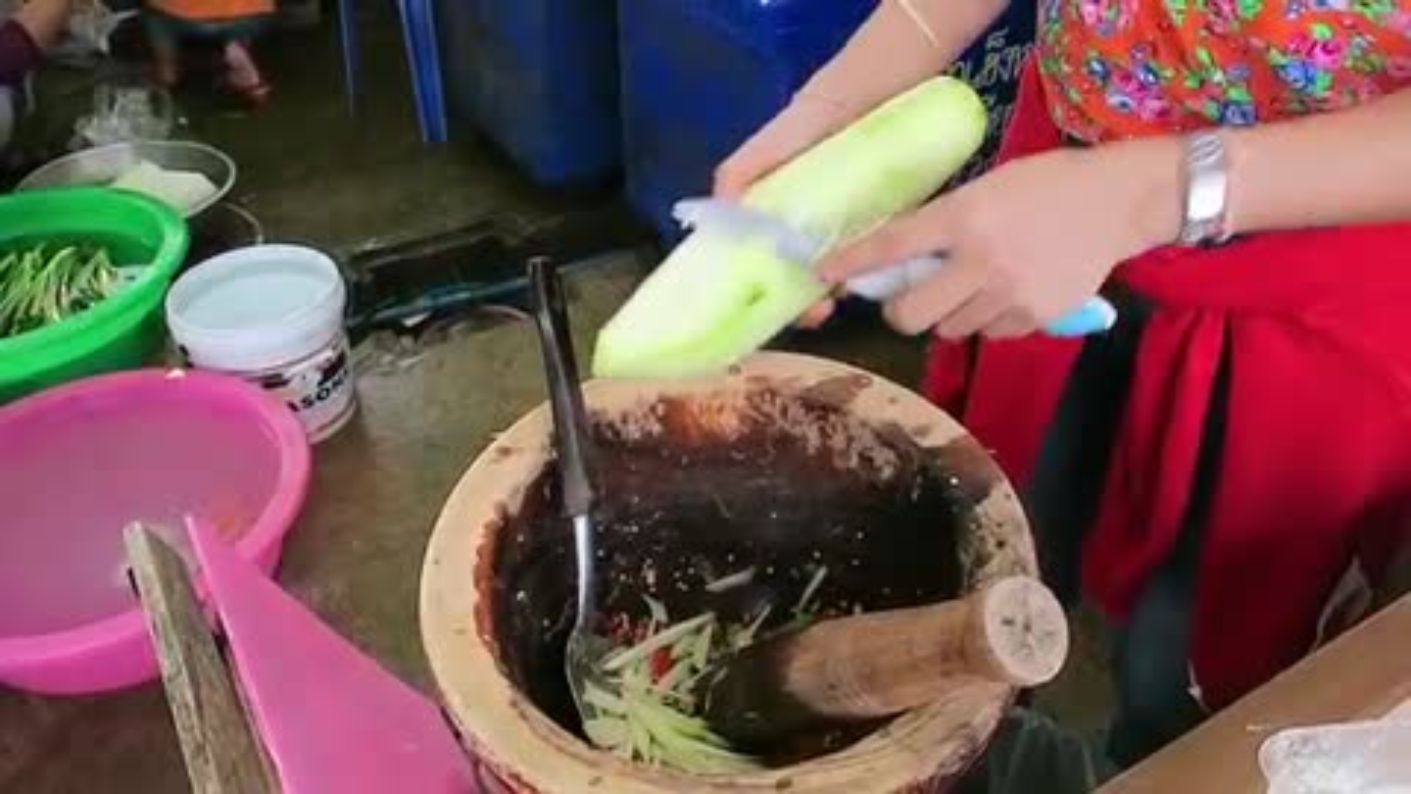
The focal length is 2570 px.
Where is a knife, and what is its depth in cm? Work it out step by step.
Pixel: (868, 280)
Opposite edges: (674, 210), (1109, 327)
Apparent span = sqrt((1109 - 674)**2 + (327 - 210)**2) = 450 px
Real span ~ 21.1 cm
Distance from the camera = focal length * real span / apparent span = 2570 * 21.1 / 450 = 120.5 cm
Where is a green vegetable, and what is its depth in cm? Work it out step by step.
Pixel: (806, 198)
Opposite edges: (595, 374), (974, 92)
Apparent span = sqrt((974 - 595)**2 + (374 - 92)**2) = 472 px
Real span ~ 22.3 cm
Distance from the camera = focal length * real span / apparent span = 2570 * 22.3 / 472 = 121.4 cm
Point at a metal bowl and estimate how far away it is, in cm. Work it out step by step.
Pixel: (130, 157)
Opposite edges: (22, 180), (233, 166)
Apparent span = sqrt((233 - 22)**2 + (180 - 166)**2) = 211 px
Real span ~ 21.1 cm
Distance from the camera = focal length * real span / apparent span = 2570 * 21.1 / 211 = 257.0 cm
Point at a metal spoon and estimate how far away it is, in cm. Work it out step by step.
Pixel: (571, 474)
Opposite edges: (542, 257), (589, 716)
Apparent span = sqrt((589 - 542)**2 + (716 - 257)**2) = 461 px
Real span ~ 22.4 cm
Distance from the camera = focal length * real span / apparent span = 2570 * 22.4 / 461 = 124.9 cm
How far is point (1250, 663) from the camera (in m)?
1.473
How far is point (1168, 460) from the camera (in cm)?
142.7
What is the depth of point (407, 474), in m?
2.225
